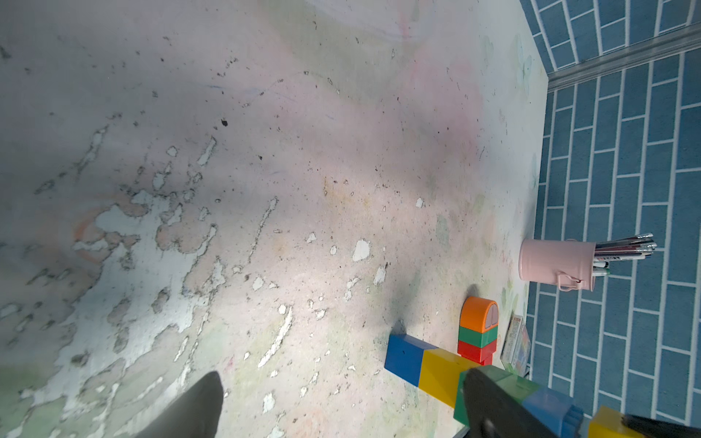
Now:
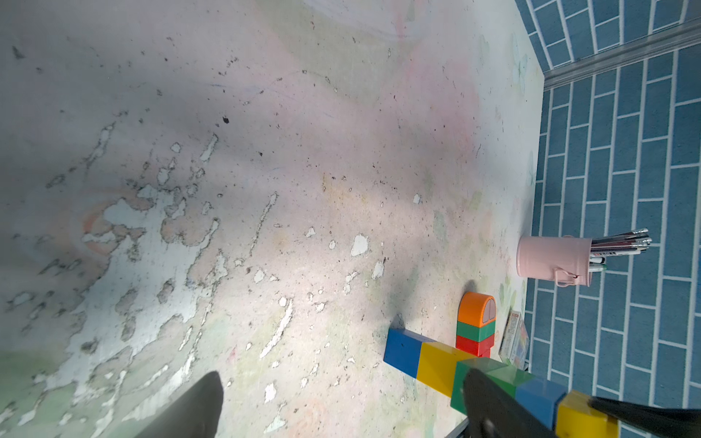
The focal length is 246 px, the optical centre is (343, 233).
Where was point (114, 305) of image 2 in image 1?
[106, 315]
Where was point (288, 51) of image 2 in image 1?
[290, 51]
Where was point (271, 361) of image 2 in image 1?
[270, 370]
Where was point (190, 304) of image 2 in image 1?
[186, 313]
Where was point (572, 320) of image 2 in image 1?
[574, 324]
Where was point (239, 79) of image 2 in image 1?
[239, 80]
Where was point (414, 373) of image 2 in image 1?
[416, 381]
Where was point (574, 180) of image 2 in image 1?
[578, 183]
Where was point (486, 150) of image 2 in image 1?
[490, 153]
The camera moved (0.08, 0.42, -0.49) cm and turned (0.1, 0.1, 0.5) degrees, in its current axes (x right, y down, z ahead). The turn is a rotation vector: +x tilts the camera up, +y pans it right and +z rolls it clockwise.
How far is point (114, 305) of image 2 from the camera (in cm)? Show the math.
Match in image 1: (106, 315)
Lens distortion: small
With the camera's turn undone = (106, 315) rotated by (-0.1, -0.1, -0.5) degrees = (106, 318)
Shift in y = 318 - 305 = 13 px
Pixels from centre = 318 - 233 = 85 px
Depth = (focal length * move down - pixels from centre * move ahead) / shift = (246 * 0.42 - 85 * (-0.49)) / 13 = (103.32 - (-41.65)) / 13 = 144.97 / 13 = 11.2 cm
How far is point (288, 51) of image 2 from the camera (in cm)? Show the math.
Match in image 1: (290, 51)
Lens distortion: small, but non-square pixels can throw off triangulation
Depth by eye: about 16.8 cm
